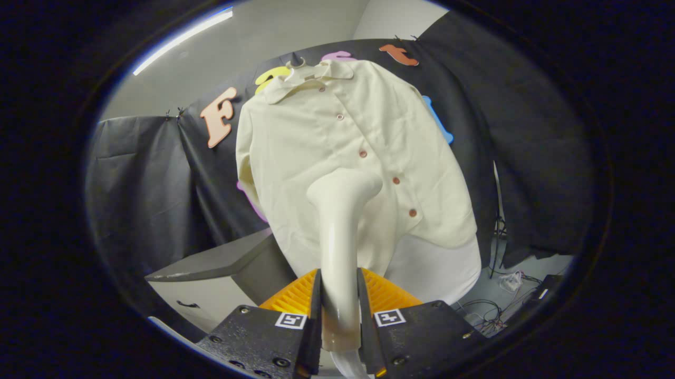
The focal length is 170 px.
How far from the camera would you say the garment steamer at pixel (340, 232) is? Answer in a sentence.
The distance between the lens and the garment steamer at pixel (340, 232) is 14.3 centimeters.

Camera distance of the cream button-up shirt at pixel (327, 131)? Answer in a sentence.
The cream button-up shirt at pixel (327, 131) is at a depth of 31.1 centimeters.

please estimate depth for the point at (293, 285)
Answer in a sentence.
The point at (293, 285) has a depth from the camera of 10.9 centimeters.

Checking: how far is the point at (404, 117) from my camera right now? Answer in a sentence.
The distance between the lens and the point at (404, 117) is 31.4 centimeters.

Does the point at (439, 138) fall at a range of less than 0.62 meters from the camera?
yes

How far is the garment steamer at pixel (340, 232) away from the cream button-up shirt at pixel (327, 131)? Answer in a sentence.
A straight line from the garment steamer at pixel (340, 232) to the cream button-up shirt at pixel (327, 131) would be 24.7 centimeters long.

